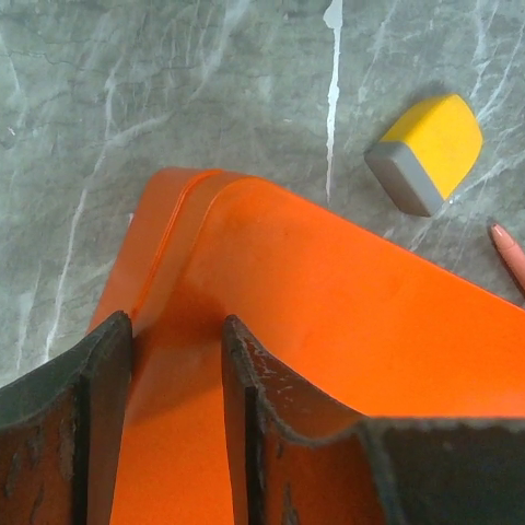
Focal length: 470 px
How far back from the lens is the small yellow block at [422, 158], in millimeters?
~226 millimeters
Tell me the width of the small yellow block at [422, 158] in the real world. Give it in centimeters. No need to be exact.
~5 centimeters
